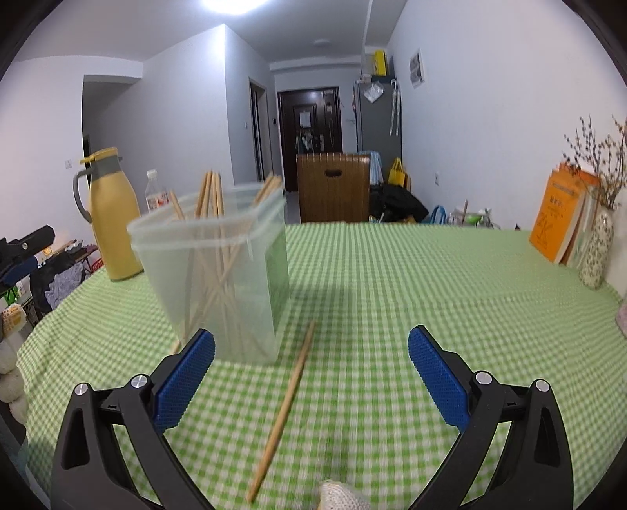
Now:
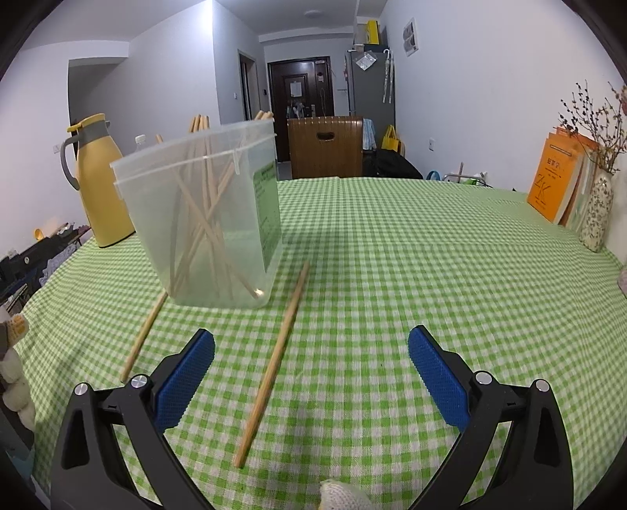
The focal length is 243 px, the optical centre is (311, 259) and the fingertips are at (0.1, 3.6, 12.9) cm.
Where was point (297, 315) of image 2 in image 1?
[303, 373]
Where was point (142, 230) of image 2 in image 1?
[157, 289]
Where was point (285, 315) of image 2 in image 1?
[292, 373]
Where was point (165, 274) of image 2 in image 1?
[179, 327]
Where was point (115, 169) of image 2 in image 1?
[132, 233]
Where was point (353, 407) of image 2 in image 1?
[349, 457]
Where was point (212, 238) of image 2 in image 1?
[224, 300]
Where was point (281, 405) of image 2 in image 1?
[287, 453]
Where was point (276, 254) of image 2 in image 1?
[284, 312]
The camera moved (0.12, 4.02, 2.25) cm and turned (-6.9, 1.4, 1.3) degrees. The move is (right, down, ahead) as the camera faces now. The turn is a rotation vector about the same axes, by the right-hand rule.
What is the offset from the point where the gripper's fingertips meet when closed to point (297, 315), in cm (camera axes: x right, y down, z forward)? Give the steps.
In image 1: (303, 373)
Lens distortion: too large to triangulate
Depth ≈ 23.6 cm
Right of the camera = (x - centre x) * depth / focal length = (297 - 311) * 23.6 / 243 = -1.4 cm
Down from the camera = (y - centre y) * depth / focal length = (315 - 259) * 23.6 / 243 = 5.4 cm
Offset = (right, down, depth) - fingertips = (-1.4, 5.4, 23.6) - (0.1, 3.6, 12.9) = (-1.5, 1.8, 10.7) cm
Would the fingertips close on that exact spot? no
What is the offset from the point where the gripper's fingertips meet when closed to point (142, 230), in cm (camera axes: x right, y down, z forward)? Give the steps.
In image 1: (157, 289)
Lens distortion: too large to triangulate
Depth ≈ 19.6 cm
Right of the camera ≈ -16.9 cm
Down from the camera ≈ -2.9 cm
Offset = (right, down, depth) - fingertips = (-16.9, -2.9, 19.6) - (0.1, 3.6, 12.9) = (-17.0, -6.5, 6.7) cm
Would the fingertips close on that exact spot? no
